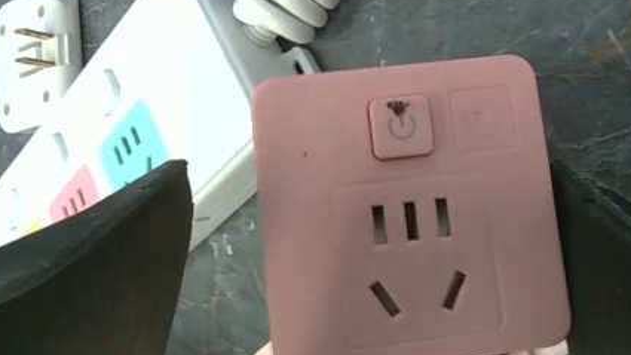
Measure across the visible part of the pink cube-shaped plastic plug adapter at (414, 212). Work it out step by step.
Real size ≈ 5.7 cm
Edges: (262, 232), (551, 196)
Size in the image = √((551 - 262)² + (232 - 196)²) = 291 px
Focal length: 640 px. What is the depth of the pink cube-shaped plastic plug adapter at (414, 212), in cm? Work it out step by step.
Distance = focal length × real size / size in the image = 640 × 5.7 / 291 = 12.5 cm
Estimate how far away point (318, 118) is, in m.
0.126
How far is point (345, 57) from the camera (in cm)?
21.7
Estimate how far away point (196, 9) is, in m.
0.213
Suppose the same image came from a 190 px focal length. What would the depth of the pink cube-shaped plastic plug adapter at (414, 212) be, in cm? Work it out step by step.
Distance = focal length × real size / size in the image = 190 × 5.7 / 291 = 3.7 cm
